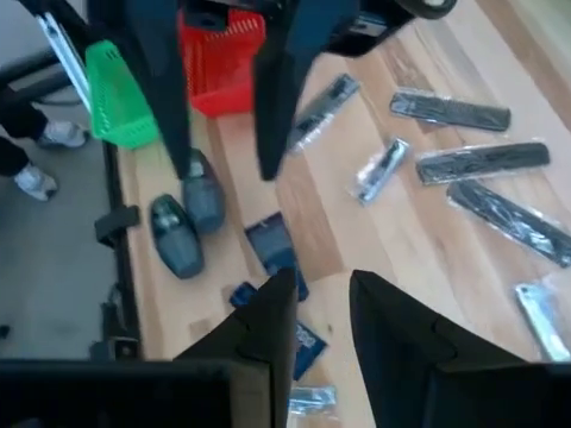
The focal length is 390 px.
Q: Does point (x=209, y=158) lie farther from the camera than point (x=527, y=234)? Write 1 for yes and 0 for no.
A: 1
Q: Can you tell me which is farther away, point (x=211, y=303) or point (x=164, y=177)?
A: point (x=164, y=177)
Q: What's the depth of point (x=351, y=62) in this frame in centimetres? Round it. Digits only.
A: 48
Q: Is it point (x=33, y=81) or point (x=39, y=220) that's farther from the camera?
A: point (x=39, y=220)
